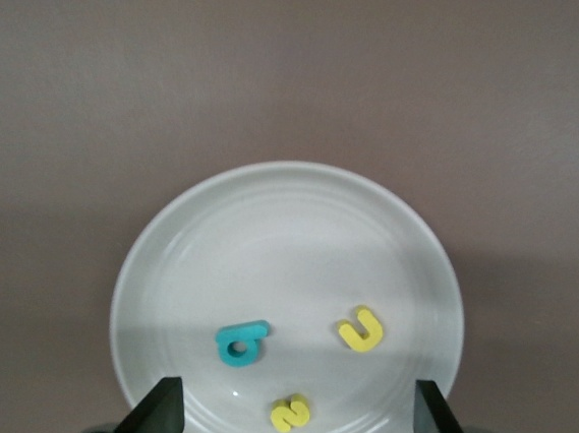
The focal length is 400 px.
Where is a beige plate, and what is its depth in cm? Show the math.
Position in the image: (296, 245)
Opposite edges: (110, 324), (463, 324)
Size in the image = 463 - 110 = 353 px
Real size ≈ 19.7 cm
Depth = focal length · real size / size in the image = 400 · 19.7 / 353 = 22.3 cm
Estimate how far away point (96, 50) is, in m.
0.214
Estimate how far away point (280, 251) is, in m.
0.234
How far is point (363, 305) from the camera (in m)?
0.241
